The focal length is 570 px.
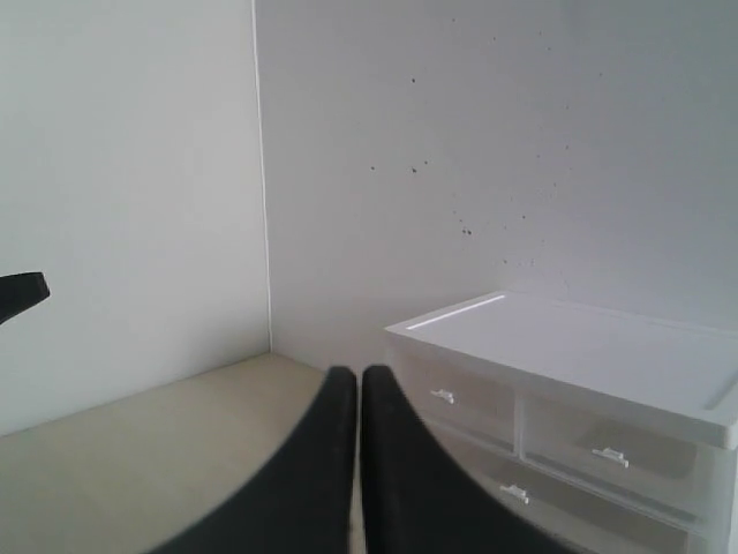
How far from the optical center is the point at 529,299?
0.800m

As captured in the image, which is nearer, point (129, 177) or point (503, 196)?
point (503, 196)

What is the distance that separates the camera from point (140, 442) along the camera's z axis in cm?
89.9

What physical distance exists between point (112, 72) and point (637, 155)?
803mm

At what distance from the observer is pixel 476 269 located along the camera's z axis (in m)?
0.854

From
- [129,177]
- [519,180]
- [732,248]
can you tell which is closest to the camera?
[732,248]

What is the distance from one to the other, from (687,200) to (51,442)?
963 millimetres

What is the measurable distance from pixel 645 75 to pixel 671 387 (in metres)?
0.354

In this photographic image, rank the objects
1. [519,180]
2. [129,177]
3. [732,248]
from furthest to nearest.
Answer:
[129,177], [519,180], [732,248]

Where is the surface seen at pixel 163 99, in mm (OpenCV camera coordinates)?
(-360, -270, 1010)

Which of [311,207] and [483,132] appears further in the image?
[311,207]

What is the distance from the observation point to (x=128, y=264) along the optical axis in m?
1.016

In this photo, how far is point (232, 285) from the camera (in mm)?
1178

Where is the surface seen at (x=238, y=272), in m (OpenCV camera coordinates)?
(-0.269, 0.041, 1.184)

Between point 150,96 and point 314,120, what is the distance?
284mm

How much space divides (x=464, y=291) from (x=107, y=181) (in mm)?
621

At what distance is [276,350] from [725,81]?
966mm

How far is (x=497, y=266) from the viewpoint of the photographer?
82.8cm

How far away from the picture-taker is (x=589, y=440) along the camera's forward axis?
0.510 m

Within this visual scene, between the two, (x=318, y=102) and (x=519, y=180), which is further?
(x=318, y=102)

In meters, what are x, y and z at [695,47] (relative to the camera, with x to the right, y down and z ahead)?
(0.350, -0.218, 0.610)

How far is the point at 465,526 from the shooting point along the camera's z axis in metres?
0.064

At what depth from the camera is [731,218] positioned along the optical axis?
24.40 inches
